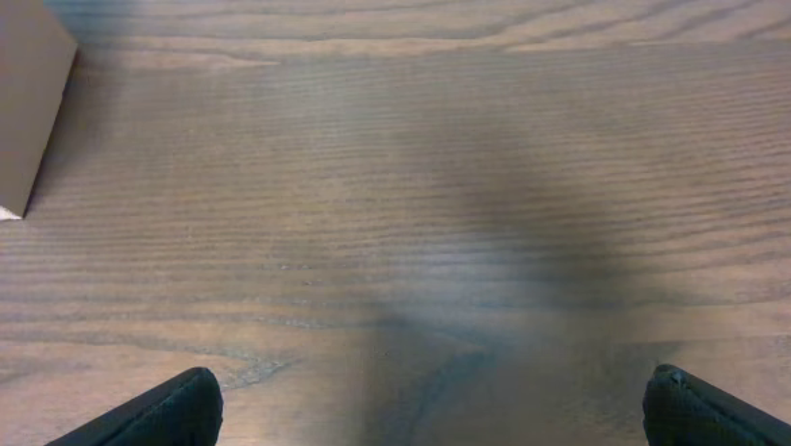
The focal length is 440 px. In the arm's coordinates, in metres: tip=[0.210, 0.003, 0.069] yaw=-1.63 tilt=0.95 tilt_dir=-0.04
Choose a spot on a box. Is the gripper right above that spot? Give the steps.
Box: pixel (37, 45)
Where the gripper would land: (435, 440)
Gap right in the image ≈ -0.221 m
Gap up in the image ≈ 0.197 m
Image right, in the arm's axes = (cos(yaw), sin(yaw)) = (cos(-1.63), sin(-1.63)) = (-0.059, -0.998)
Image up, in the arm's axes = (-sin(yaw), cos(yaw)) = (0.998, -0.059)
Move = gap right × image right + gap up × image up = -0.221 × (-0.059, -0.998) + 0.197 × (0.998, -0.059) = (0.210, 0.209) m
New position = tip + move = (0.210, 0.003) + (0.210, 0.209) = (0.420, 0.212) m
Distance to move = √(0.210² + 0.209²) = 0.296 m
Lined up (within 0.02 m)? 0.296 ≥ 0.02, so no
